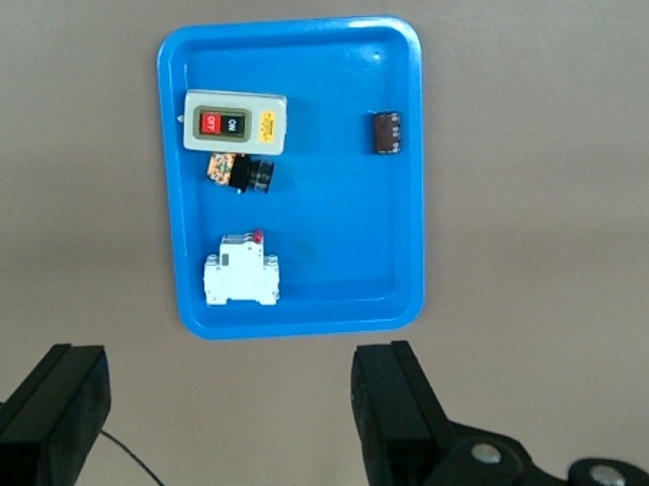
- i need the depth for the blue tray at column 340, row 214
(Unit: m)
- 0.612 metres.
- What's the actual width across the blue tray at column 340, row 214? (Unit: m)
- 0.264 metres.
